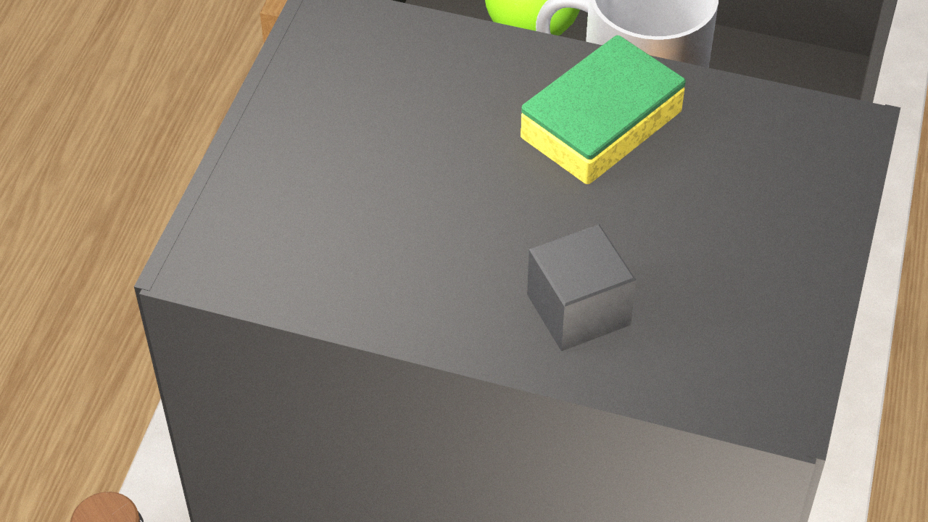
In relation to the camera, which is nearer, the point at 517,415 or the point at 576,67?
the point at 517,415

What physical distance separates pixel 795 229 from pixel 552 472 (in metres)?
0.20

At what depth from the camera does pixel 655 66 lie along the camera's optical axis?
1078 mm

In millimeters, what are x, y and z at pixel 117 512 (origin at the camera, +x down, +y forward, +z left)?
(206, 1452, 284)

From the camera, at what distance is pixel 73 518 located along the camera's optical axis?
145.0 centimetres

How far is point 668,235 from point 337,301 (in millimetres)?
196

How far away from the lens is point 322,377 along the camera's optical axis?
1.02 meters

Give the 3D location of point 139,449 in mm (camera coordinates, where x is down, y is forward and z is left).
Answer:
(171, 1614, 295)

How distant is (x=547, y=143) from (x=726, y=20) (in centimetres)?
32.8

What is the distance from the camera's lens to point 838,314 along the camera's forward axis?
99.6 centimetres

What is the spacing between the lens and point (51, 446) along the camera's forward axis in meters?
2.73

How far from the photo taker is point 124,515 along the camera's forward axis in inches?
57.13

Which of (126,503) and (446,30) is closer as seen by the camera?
(446,30)

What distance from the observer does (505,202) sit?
3.439 feet

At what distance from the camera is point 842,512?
1.57m

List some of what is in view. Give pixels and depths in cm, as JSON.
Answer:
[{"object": "block", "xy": [581, 287], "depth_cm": 95.4}]

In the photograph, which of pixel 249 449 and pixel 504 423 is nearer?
pixel 504 423

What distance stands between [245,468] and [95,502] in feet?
1.24
